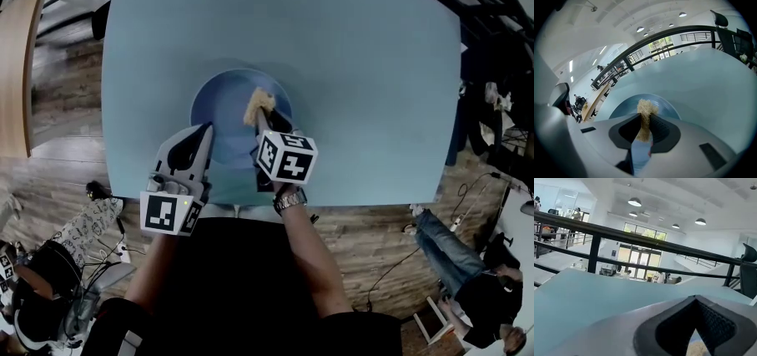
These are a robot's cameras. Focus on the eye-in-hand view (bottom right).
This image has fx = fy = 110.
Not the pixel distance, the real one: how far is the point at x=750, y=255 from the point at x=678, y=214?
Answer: It comes to 6.26 m.
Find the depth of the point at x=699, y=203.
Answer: Close to 4.41 m.
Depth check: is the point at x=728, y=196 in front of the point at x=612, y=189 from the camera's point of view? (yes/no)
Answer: Yes.
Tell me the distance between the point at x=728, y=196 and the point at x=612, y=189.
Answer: I'd say 5.76 m.
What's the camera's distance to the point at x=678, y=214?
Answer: Roughly 6.05 m.
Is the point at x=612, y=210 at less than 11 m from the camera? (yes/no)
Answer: Yes.
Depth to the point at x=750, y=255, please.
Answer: I'd say 0.76 m.
